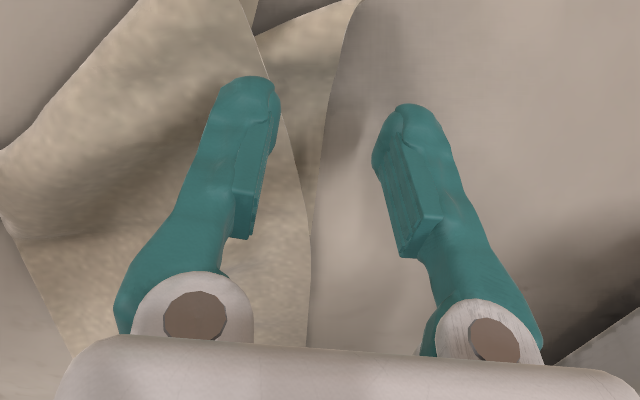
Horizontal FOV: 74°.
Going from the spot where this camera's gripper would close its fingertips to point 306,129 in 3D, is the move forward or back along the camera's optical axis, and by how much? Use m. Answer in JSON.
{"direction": "forward", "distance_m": 0.022}

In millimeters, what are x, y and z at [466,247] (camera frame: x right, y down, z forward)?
(31, 10, 90)

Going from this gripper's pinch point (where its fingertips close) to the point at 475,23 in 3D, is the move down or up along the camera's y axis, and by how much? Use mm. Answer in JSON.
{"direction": "up", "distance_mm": 28}

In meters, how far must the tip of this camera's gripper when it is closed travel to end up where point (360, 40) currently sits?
0.027

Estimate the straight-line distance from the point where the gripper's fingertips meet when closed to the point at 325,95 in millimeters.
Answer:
15

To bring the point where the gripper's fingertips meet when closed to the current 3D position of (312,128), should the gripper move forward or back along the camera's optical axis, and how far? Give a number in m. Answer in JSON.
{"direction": "forward", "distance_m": 0.022}

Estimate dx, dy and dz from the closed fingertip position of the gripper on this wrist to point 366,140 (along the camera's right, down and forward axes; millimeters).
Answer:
(14, 0, 27)

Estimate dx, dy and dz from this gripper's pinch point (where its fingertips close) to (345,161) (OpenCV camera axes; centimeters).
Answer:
(0.7, 0.7, 3.4)

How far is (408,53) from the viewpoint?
0.409 feet

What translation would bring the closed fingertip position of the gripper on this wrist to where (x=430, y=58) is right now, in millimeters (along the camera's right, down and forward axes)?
(30, -21, 4)

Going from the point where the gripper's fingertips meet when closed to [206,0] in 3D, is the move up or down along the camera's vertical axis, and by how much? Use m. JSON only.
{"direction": "up", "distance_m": 0.025}

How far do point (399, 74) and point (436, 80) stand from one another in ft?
0.039

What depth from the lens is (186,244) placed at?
0.075 m

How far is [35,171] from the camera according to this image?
13.5 cm

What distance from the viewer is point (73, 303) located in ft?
0.660

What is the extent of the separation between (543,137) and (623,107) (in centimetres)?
2.4

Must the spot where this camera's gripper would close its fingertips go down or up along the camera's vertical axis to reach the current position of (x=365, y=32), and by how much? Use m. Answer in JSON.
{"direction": "up", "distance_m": 0.027}

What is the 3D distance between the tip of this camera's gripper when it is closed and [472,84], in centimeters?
4.9

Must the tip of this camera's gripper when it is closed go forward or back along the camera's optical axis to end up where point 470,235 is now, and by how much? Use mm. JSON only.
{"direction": "back", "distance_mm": 29}
